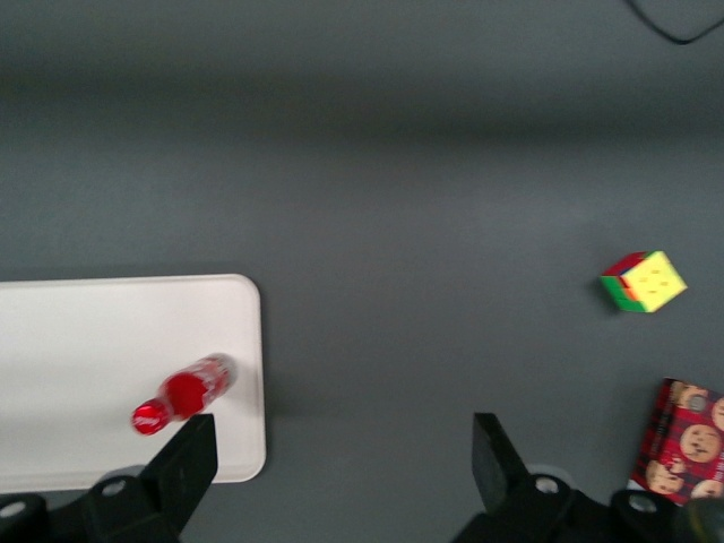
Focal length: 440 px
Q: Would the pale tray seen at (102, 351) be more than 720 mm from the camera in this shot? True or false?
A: false
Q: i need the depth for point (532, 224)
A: 581 mm
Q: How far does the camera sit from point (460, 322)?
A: 577 mm
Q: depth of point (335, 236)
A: 575 mm
